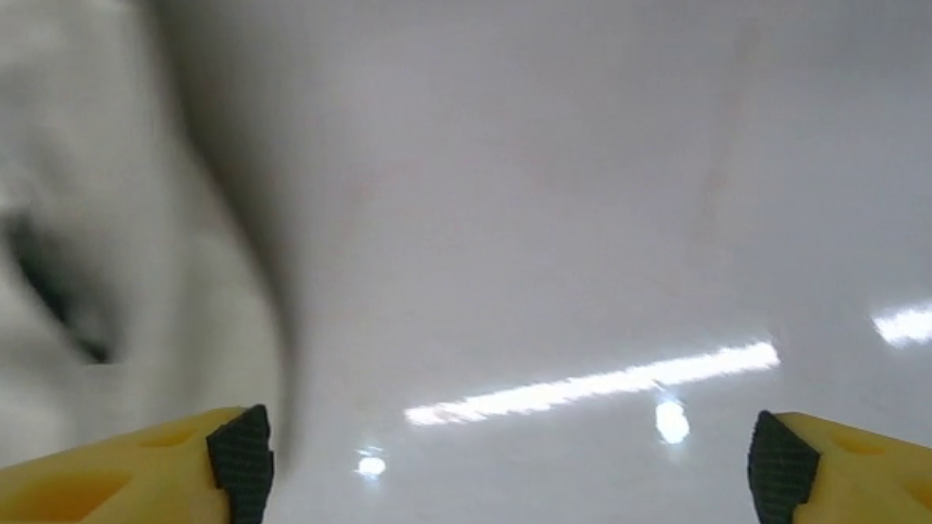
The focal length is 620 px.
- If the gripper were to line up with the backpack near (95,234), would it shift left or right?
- I'd say left.
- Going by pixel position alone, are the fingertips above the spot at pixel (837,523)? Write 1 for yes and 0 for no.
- 1.
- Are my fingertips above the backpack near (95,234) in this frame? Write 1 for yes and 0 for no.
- 0.
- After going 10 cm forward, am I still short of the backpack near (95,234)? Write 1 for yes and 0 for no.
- 0
